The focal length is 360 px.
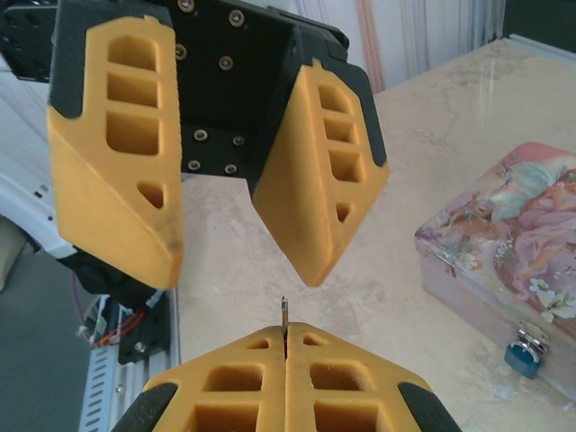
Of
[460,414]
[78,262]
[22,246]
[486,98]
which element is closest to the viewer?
[460,414]

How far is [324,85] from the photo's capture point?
110mm

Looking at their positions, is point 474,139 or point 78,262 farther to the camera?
point 474,139

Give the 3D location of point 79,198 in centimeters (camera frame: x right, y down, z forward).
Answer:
(-4.3, -0.3, 7.4)

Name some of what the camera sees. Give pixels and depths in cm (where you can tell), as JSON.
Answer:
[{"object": "pink tin", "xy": [513, 243], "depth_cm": 30.3}, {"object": "key", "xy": [284, 311]}, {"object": "blue padlock", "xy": [520, 356], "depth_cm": 28.4}]

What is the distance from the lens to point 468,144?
1.712 feet

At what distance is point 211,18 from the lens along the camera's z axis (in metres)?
0.112

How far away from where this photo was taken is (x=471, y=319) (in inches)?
13.46

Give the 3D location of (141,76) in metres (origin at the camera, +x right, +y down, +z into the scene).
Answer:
(-0.033, -0.032, 0.082)

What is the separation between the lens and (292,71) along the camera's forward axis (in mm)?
117

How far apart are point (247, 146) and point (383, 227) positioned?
355mm

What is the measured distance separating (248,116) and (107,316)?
0.490m

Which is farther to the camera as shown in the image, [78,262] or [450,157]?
[450,157]

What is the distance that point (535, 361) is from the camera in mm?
273

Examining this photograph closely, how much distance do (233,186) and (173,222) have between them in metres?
0.578

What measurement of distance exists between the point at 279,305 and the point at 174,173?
385mm

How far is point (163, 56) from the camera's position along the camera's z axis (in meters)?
0.087

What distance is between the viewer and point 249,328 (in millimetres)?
429
